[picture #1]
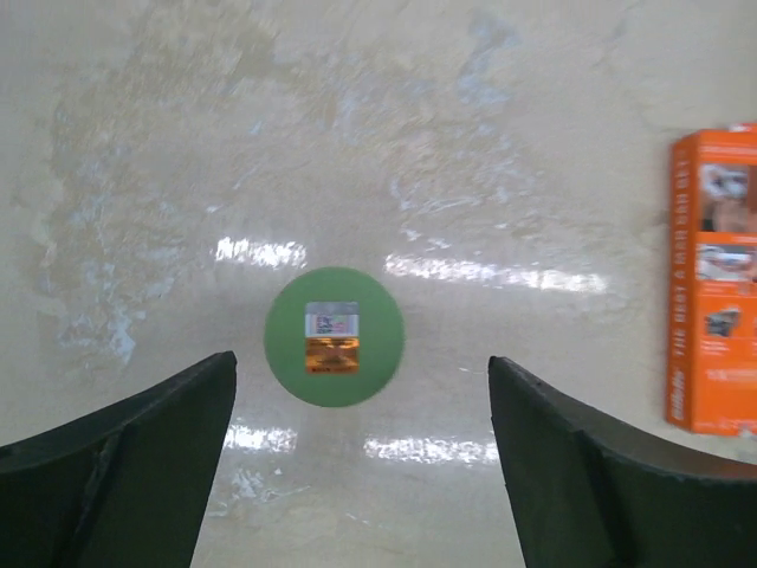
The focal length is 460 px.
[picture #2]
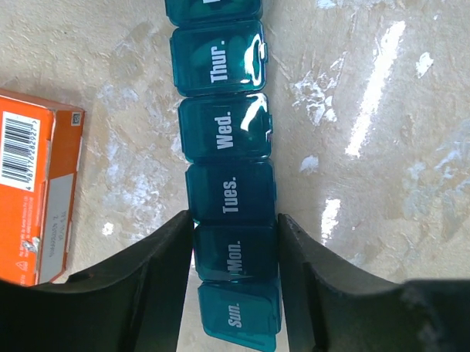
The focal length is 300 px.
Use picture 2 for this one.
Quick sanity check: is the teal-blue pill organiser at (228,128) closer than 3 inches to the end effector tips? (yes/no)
yes

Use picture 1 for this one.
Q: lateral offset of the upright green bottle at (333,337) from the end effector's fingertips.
left 0.4 inches

